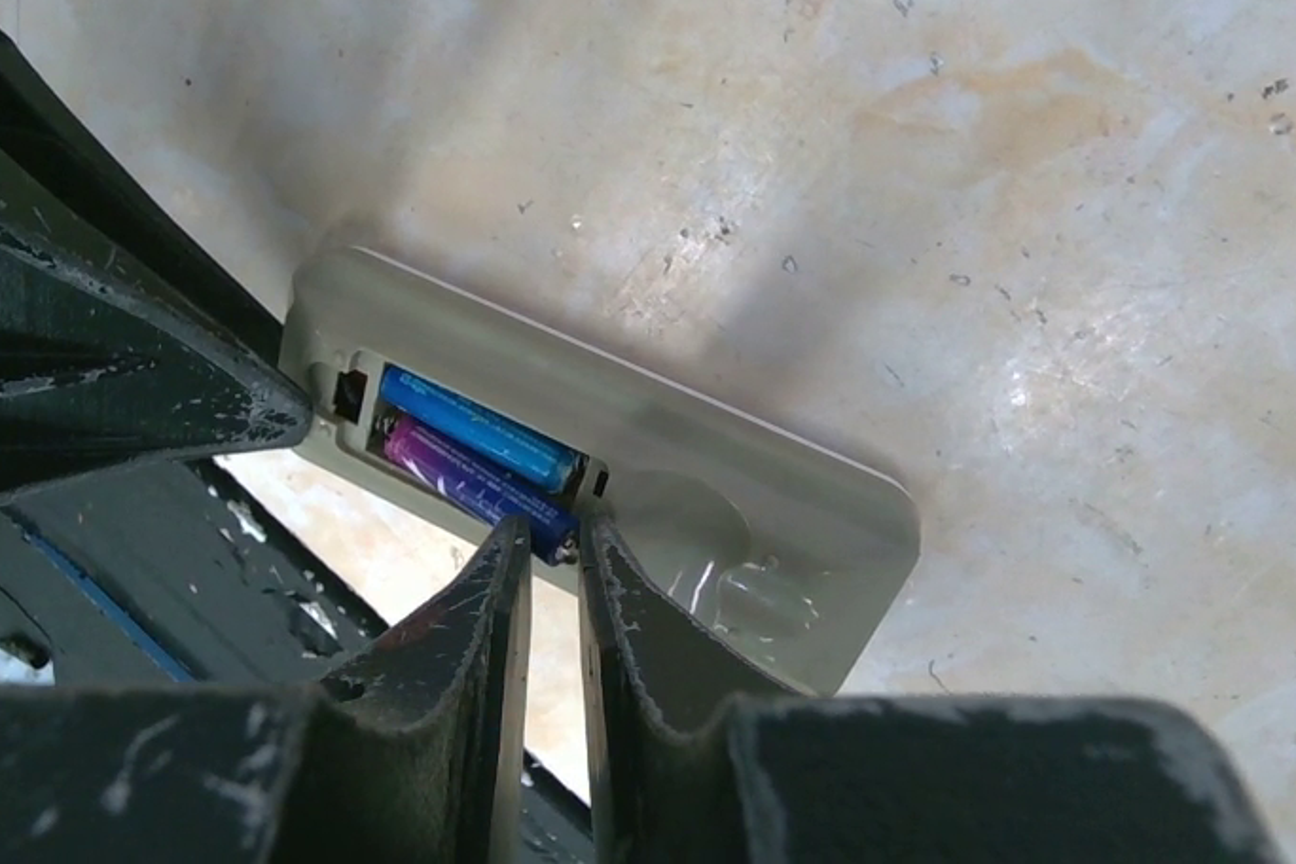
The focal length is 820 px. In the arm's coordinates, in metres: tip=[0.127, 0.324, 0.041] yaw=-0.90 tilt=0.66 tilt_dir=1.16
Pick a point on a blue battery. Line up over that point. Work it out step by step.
Blue battery: pixel (468, 423)
Going straight down, the gripper lands at: (565, 517)
Error right in the picture ~ -0.020 m
Error up in the picture ~ 0.015 m
Picture right, in the arm's axes = (cos(yaw), sin(yaw)) = (cos(-0.90), sin(-0.90)) = (0.622, -0.783)
Picture up, in the arm's axes = (-sin(yaw), cos(yaw)) = (0.783, 0.622)
Move = error right * picture right + error up * picture up = -0.020 * (0.622, -0.783) + 0.015 * (0.783, 0.622) = (-0.001, 0.025) m
Goal = tip + move = (0.127, 0.324) + (-0.001, 0.025) = (0.126, 0.349) m
Distance to move = sqrt((-0.001)**2 + 0.025**2) = 0.025 m
Lined up before moving (within 0.02 m)? 0.025 >= 0.02, so no
